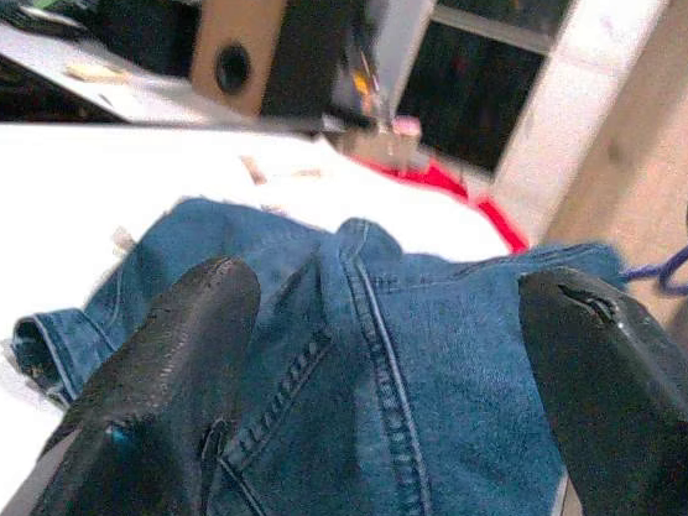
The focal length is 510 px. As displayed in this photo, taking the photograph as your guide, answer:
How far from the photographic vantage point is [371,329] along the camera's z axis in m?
0.20

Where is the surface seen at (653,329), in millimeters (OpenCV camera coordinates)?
(45, 10, 72)

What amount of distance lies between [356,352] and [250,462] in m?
0.07

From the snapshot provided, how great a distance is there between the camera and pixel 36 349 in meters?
0.28

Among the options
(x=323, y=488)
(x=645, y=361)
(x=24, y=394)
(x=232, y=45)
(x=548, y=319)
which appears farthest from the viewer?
(x=232, y=45)

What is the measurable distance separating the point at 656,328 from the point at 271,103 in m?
0.99

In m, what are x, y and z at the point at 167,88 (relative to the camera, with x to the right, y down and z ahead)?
(-0.337, -0.323, 0.940)

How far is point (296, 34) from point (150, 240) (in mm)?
755

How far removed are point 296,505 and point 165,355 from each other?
6.29 inches

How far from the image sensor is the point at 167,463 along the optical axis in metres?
0.06

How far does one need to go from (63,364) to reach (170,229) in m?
0.11

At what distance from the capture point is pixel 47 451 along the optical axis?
0.189ft

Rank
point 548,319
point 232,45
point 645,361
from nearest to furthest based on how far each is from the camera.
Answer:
point 645,361 → point 548,319 → point 232,45

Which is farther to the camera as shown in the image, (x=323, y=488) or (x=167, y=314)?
(x=323, y=488)

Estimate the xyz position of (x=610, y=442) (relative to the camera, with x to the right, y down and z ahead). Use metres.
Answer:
(0.038, 0.027, 0.072)

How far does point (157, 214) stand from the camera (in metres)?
0.43

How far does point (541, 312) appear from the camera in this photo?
0.09 meters

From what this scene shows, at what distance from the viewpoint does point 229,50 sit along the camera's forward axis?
0.96 m

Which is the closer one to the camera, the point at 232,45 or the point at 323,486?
the point at 323,486

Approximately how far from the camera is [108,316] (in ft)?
1.00

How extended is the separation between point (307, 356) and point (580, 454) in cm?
13.9

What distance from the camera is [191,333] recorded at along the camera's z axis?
0.07m
